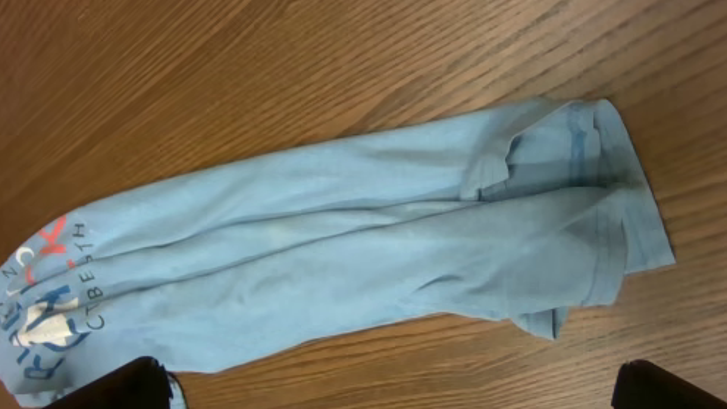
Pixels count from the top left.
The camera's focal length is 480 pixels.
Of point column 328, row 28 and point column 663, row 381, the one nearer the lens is point column 663, row 381.
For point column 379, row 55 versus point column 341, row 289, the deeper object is point column 341, row 289.
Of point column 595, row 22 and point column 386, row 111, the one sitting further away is point column 386, row 111.
